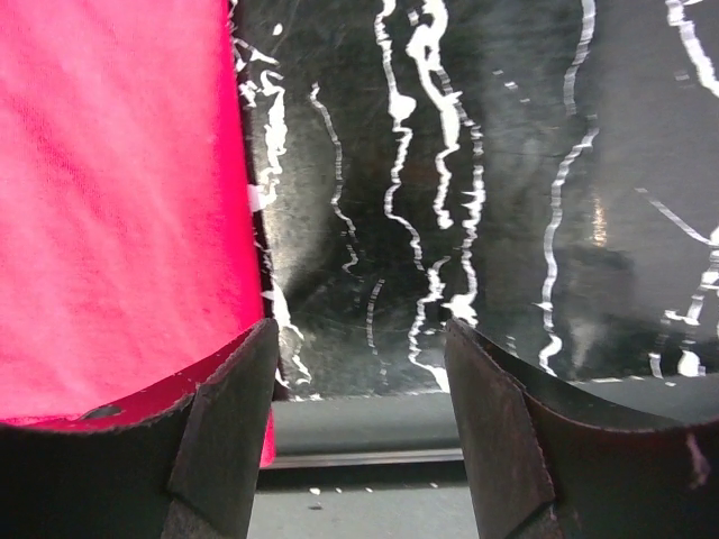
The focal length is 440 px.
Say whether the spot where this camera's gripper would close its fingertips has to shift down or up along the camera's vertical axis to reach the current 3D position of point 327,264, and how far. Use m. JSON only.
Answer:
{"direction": "up", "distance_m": 0.023}

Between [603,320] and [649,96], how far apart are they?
0.07 meters

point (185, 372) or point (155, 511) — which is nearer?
point (155, 511)

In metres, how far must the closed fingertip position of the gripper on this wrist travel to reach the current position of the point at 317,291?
0.02

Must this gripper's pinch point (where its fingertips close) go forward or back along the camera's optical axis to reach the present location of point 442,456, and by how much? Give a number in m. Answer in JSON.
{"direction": "forward", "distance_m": 0.030}

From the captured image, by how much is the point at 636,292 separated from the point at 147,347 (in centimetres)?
17.3

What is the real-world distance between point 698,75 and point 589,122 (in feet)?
0.10

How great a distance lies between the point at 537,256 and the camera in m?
0.15

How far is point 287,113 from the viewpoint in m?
0.14

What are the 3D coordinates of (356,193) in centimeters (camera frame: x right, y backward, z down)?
(-0.2, -14.4, -2.6)

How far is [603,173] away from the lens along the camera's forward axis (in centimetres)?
13.6

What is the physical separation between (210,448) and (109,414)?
2.1 cm

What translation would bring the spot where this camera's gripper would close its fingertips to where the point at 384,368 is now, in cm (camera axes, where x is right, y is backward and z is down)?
(0.9, -1.4, 1.6)

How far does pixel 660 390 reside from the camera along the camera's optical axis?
0.526 feet

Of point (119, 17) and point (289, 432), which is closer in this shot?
point (119, 17)

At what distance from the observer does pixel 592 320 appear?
152mm

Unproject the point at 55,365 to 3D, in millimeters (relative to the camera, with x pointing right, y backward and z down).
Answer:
(-114, -161, 34)

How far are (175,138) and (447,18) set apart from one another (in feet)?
0.30

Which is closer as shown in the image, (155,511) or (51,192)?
(155,511)

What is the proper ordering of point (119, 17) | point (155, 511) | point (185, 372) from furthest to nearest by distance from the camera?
1. point (119, 17)
2. point (185, 372)
3. point (155, 511)

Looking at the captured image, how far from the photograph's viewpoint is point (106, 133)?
0.14 metres

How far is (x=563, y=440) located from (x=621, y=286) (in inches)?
4.15

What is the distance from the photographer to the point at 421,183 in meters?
0.14

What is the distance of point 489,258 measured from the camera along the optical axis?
14.8 cm

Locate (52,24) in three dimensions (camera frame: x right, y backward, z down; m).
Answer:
(-0.095, -0.132, -0.076)

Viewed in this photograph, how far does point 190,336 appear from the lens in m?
0.16

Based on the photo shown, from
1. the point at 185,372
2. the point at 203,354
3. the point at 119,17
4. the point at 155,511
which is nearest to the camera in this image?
the point at 155,511
